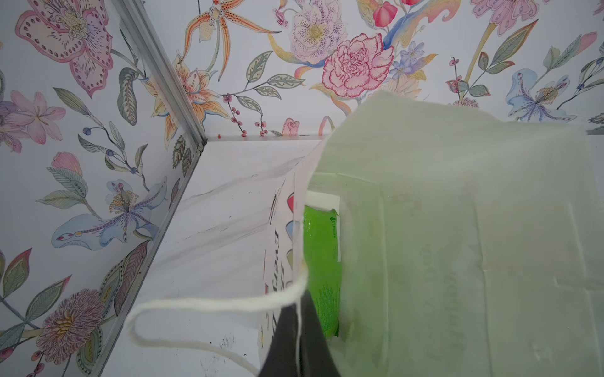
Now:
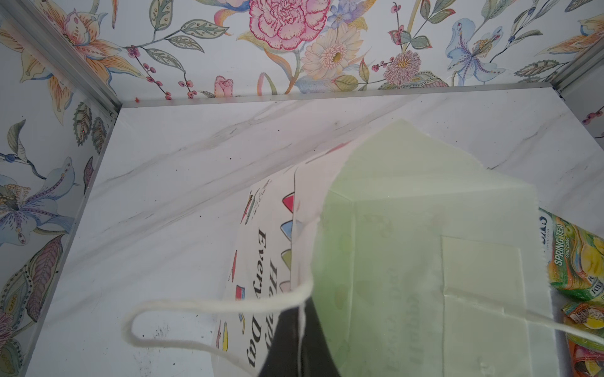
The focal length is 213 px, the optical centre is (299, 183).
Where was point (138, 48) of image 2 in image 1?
[231, 95]
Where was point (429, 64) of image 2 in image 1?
[488, 110]
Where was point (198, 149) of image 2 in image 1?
[267, 176]
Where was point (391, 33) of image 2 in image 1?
[448, 83]
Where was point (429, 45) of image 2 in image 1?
[488, 93]
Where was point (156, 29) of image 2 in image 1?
[248, 81]
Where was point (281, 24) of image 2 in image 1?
[348, 76]
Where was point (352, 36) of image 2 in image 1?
[411, 85]
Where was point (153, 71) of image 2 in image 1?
[238, 113]
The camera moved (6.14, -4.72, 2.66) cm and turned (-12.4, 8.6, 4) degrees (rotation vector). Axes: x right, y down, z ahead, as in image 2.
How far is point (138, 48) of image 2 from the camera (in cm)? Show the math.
Same point in image 1: (231, 95)
Lens distortion: small, but non-square pixels can throw off triangulation
Depth by eye ~ 43.7 cm
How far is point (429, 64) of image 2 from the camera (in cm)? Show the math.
Same point in image 1: (488, 110)
Lens distortion: small, but non-square pixels can throw off triangulation
Depth by eye ~ 54.0 cm
